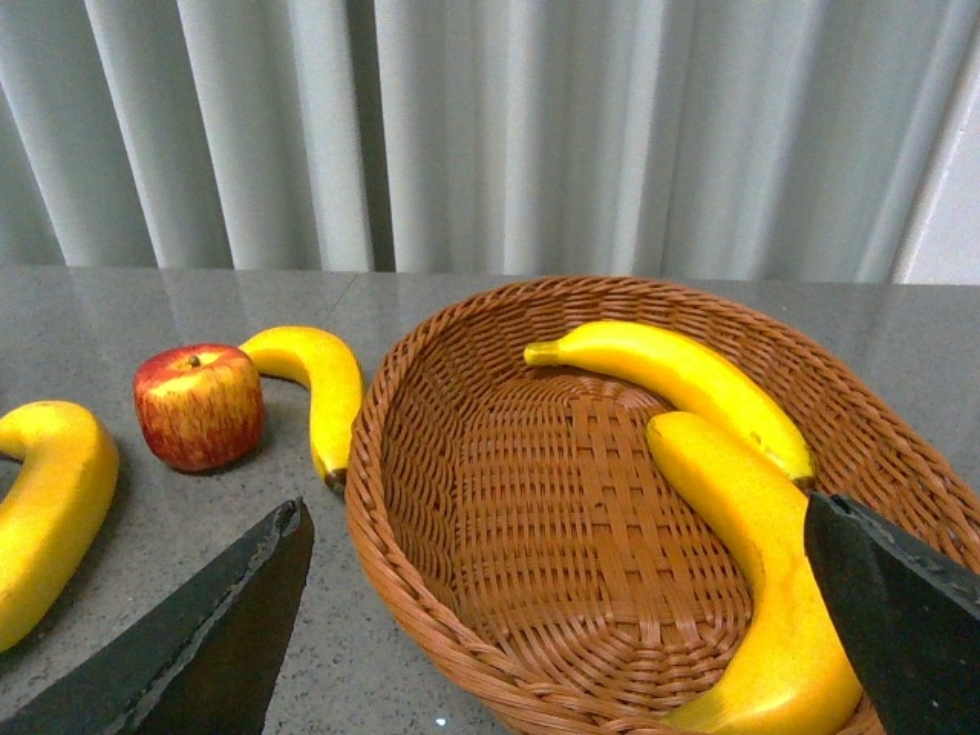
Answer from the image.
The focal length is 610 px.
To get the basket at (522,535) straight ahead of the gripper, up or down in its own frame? down
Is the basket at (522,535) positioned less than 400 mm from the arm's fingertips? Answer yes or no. yes
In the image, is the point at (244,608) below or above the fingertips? below
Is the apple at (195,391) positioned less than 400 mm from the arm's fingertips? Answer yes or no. yes
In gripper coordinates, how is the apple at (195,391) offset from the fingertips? 171 mm to the left; 104 mm down; 206 mm forward
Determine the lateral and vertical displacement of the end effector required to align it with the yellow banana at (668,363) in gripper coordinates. 102 mm to the right; 116 mm down
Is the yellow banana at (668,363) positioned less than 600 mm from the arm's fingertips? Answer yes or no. yes
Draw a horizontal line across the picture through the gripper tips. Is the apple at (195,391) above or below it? above
